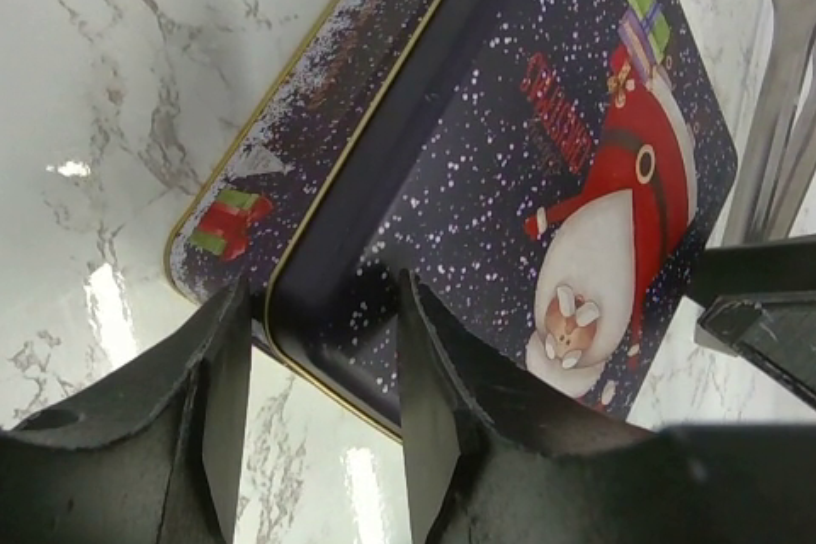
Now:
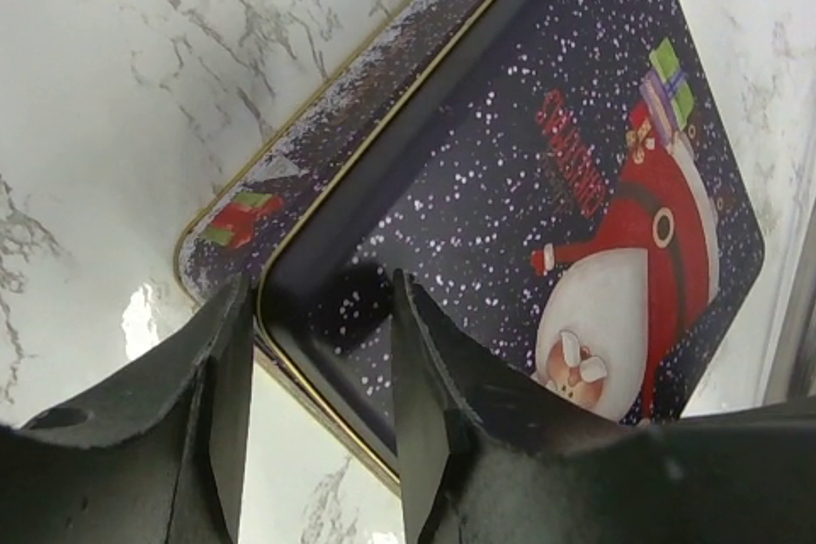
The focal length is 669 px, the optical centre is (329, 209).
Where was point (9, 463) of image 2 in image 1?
on the gripper
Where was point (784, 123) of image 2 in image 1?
[733, 3]
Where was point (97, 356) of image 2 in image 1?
out of view
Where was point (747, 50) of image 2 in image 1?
out of view
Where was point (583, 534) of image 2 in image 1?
on the gripper
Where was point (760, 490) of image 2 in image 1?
on the gripper
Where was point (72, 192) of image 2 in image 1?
out of view
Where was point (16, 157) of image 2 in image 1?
out of view
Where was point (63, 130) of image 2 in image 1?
out of view
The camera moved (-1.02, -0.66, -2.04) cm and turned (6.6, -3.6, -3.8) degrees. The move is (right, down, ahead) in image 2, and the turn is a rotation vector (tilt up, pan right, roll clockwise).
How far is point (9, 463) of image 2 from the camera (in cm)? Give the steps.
Same point in image 1: it moves with the camera, so can't triangulate
Estimated depth ≈ 4.0 cm
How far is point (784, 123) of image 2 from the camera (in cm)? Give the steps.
Same point in image 1: (733, 3)
Lens distortion: small
Without the rotation = (733, 3) rotated by (-6.6, 3.6, 3.8) degrees = (791, 107)
Disparity in y = 107 - 123 = -16 px
Pixels from centre = 107 - 209 = -102 px
Depth = (focal length · move down - pixels from centre · move ahead) / disparity = (669 · (-0.66) - (-102) · (-2.04)) / (-16) = (-441.54 - 208.08) / (-16) = -649.62 / (-16) = 40.6 cm
